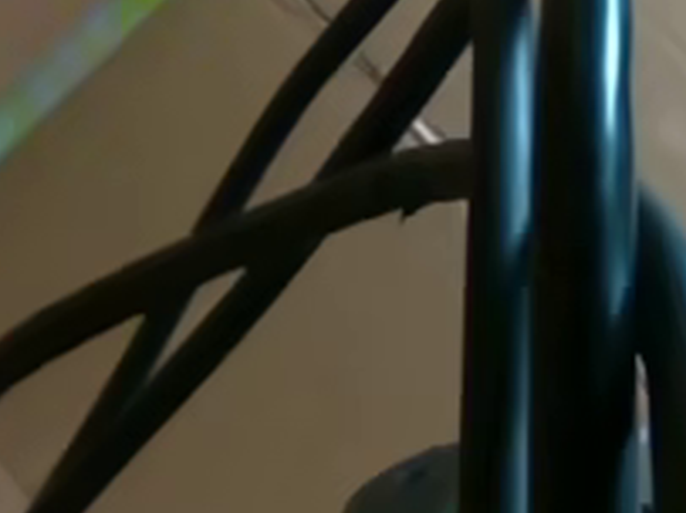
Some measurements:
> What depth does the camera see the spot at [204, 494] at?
92.9cm
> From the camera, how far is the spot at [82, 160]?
95.0cm
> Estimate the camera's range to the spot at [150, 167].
93.4cm
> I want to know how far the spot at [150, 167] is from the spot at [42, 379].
19.2cm
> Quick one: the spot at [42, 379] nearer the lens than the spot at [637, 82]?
no
